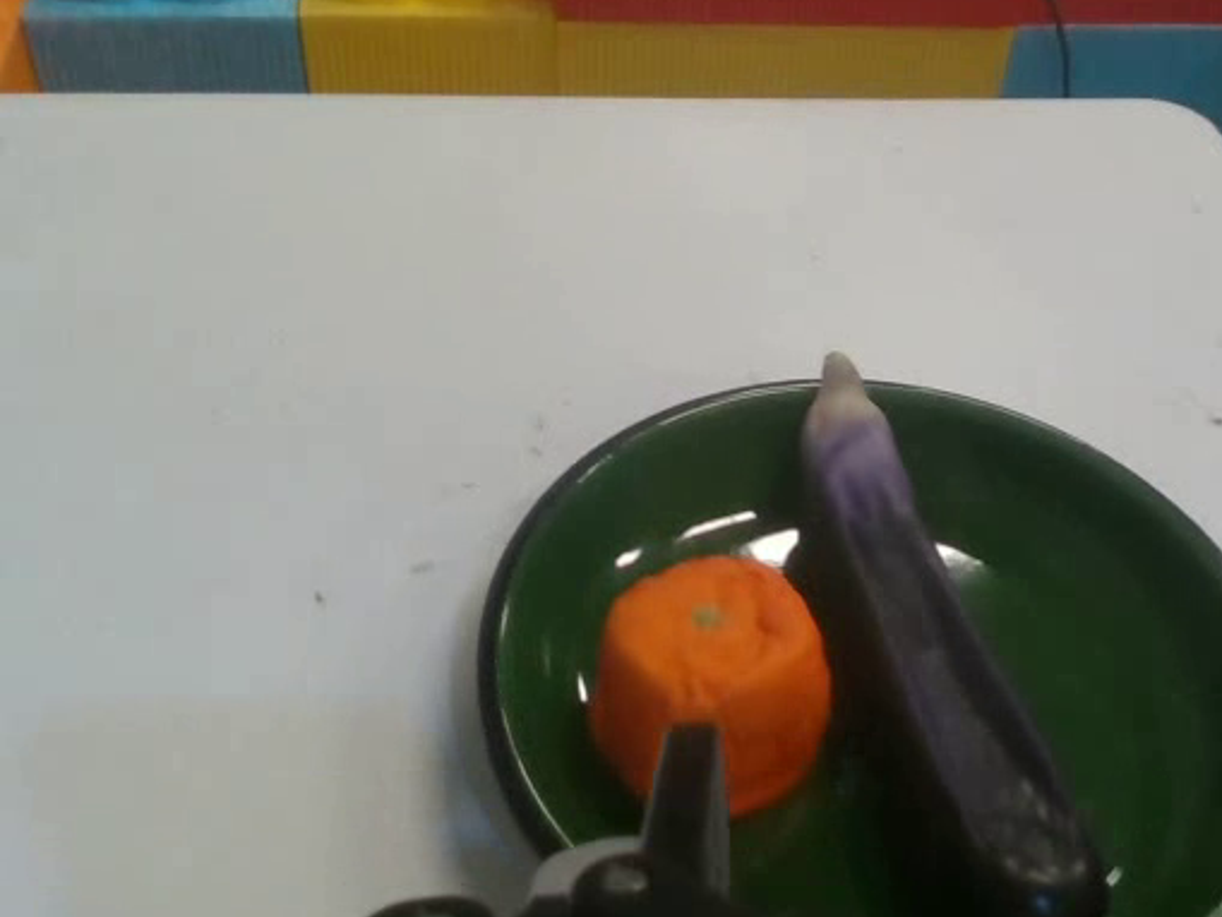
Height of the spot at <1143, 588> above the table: 1.7 centimeters
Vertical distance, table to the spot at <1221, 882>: 2.6 centimeters
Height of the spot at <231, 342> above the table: 0.0 centimeters
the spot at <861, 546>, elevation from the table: 3.9 centimeters
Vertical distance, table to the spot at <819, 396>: 4.0 centimeters
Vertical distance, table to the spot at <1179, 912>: 2.1 centimeters
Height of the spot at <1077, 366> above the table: 0.0 centimeters
